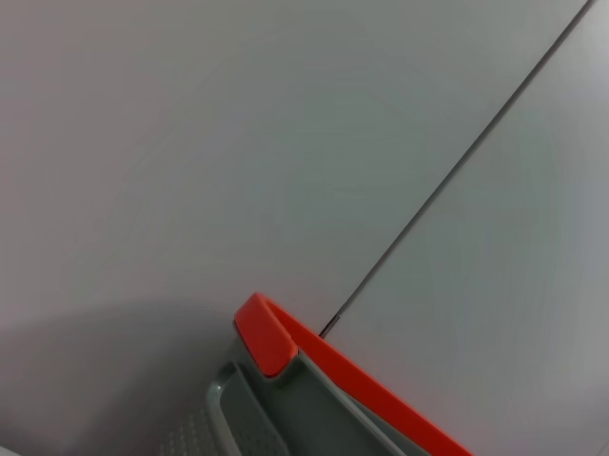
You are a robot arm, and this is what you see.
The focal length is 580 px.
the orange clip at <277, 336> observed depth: 327 millimetres
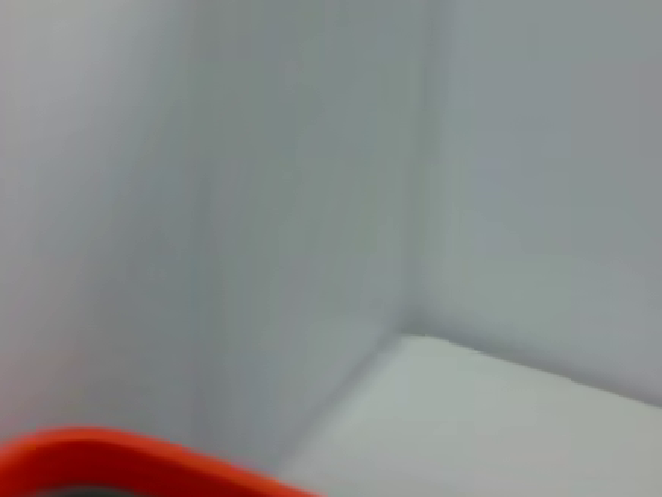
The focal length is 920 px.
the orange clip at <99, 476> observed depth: 387 millimetres
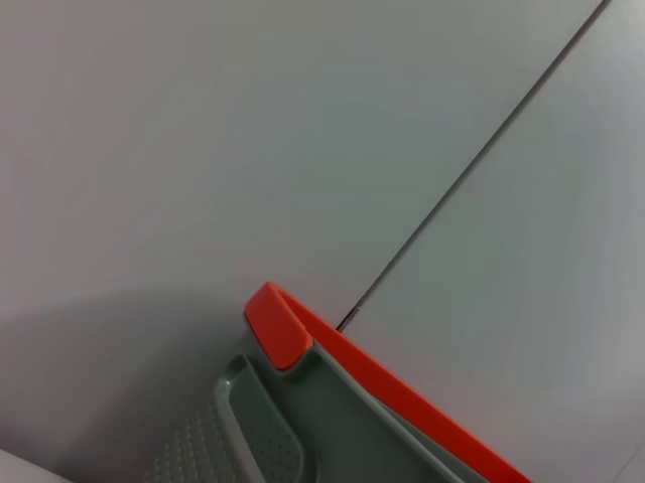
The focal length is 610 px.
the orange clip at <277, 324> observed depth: 331 millimetres
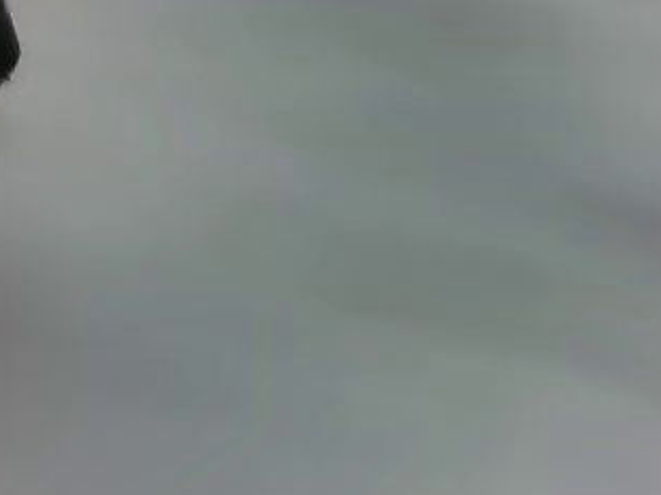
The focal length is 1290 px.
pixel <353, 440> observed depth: 294 millimetres
